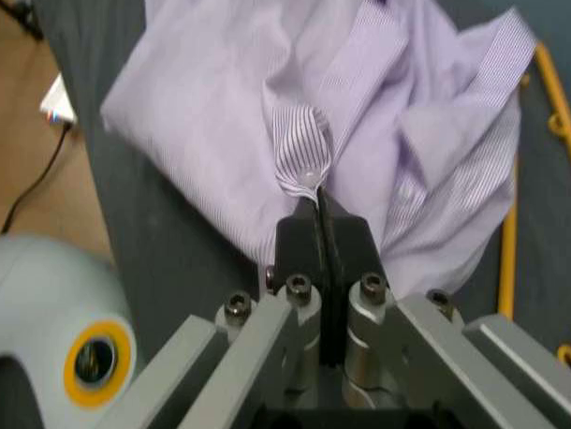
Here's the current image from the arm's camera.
For the point at (519, 305) versus the point at (557, 168), the deeper object is the point at (557, 168).
Looking through the camera, the point at (565, 176) is about 35 cm away.
From the viewpoint of this photo, the point at (544, 229) is 32 cm away.
The camera depth at the point at (512, 247) is 30 cm.
